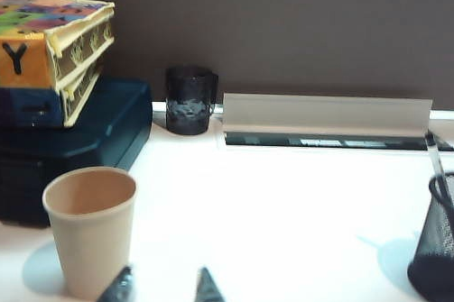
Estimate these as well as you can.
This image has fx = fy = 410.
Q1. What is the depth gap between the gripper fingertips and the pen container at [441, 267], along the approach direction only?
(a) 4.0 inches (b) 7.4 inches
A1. (b)

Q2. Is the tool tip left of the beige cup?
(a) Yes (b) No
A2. (b)

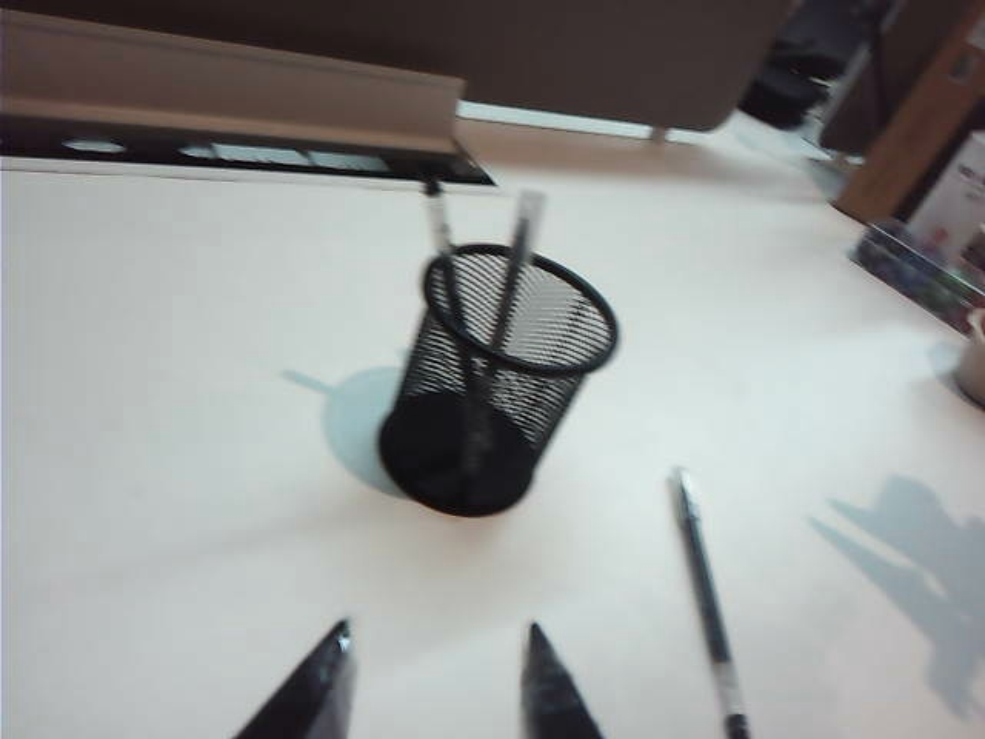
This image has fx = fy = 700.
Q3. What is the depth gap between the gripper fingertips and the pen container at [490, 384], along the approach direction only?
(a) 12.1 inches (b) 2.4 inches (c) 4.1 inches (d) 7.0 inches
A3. (d)

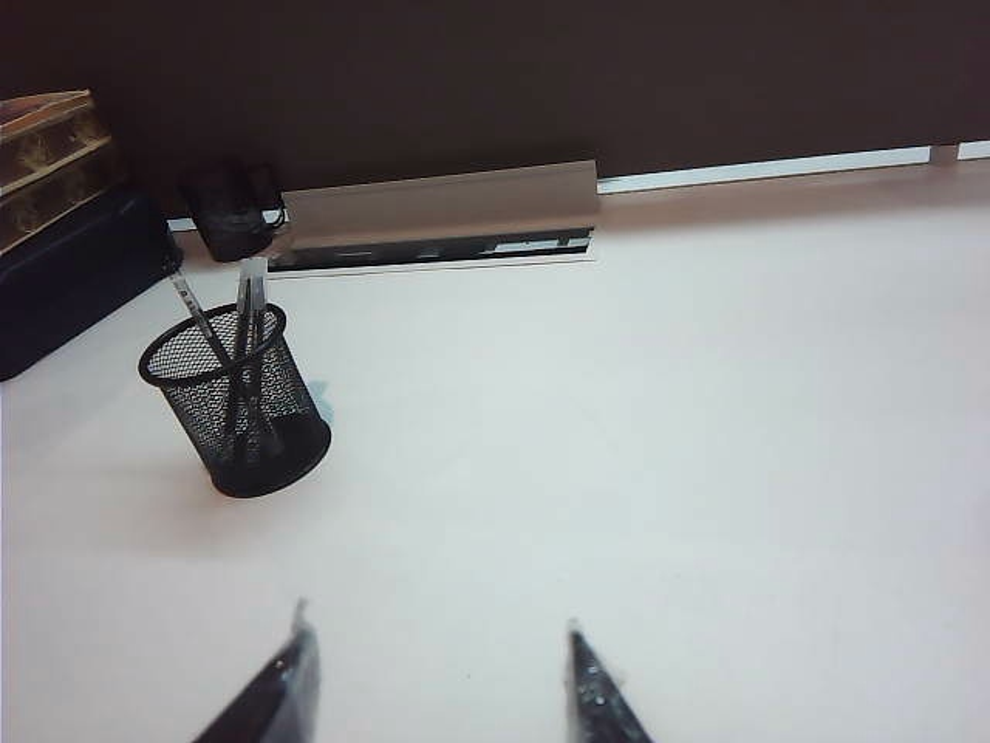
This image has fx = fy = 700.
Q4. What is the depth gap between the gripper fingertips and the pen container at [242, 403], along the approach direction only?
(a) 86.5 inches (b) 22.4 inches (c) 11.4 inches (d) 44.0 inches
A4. (c)

